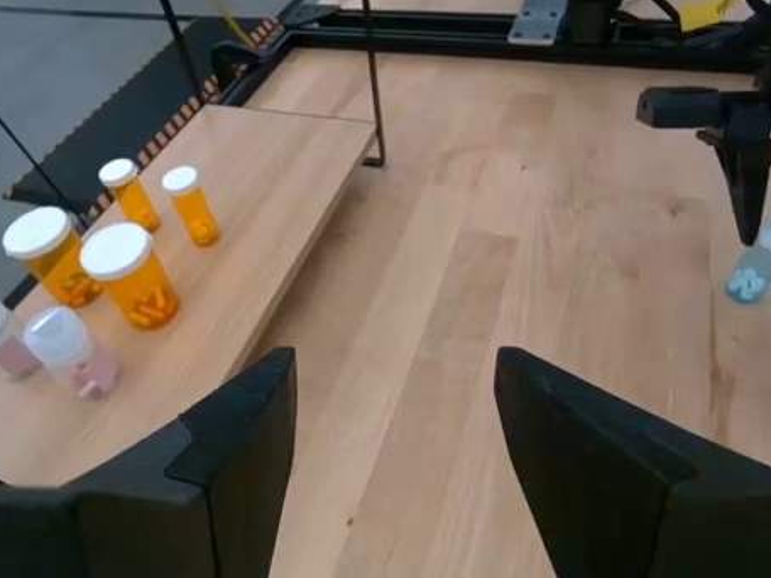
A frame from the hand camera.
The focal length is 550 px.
Which of left or right would make the claim 'the tiny pale blue medicine bottle at 758,266 isn't on the gripper's ___' the truth, judging by the camera view? Left.
If this photo were rotated 180 degrees, would the tiny pale blue medicine bottle at 758,266 end up left of centre? Yes.
